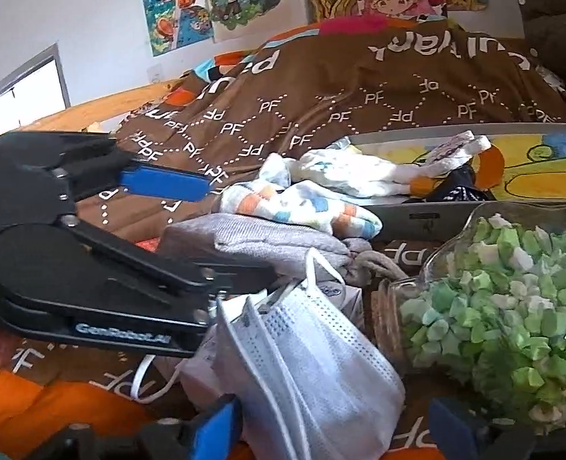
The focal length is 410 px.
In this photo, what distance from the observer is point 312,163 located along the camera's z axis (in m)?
0.402

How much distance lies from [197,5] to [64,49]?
0.666 metres

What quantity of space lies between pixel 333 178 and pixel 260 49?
621mm

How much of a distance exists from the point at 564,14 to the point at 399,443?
869mm

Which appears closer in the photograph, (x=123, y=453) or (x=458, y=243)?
(x=123, y=453)

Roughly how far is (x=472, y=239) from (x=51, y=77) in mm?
1855

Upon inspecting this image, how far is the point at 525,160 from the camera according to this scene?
1.360 ft

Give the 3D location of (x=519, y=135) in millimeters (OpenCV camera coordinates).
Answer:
(291, -132, 451)

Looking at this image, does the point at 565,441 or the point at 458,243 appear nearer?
the point at 565,441

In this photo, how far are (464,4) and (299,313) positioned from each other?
1.168m

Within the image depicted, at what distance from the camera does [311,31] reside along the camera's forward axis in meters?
0.817

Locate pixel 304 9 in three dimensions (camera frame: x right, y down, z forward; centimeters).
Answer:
(4.5, -68.0, 113.2)

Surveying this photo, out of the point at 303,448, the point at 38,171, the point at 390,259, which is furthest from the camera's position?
the point at 390,259

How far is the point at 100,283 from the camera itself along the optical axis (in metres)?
0.135

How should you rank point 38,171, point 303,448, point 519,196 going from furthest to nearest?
point 519,196 > point 38,171 > point 303,448

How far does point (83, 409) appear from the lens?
19.9 cm

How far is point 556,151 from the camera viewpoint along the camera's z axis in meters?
0.406

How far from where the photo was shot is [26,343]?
0.254 metres

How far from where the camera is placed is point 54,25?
1.402 metres

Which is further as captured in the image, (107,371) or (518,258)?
(107,371)

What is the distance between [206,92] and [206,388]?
0.740 meters

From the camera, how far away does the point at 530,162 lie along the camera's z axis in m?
0.406

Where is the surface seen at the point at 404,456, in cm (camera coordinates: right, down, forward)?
(5.0, 9.5, 15.0)
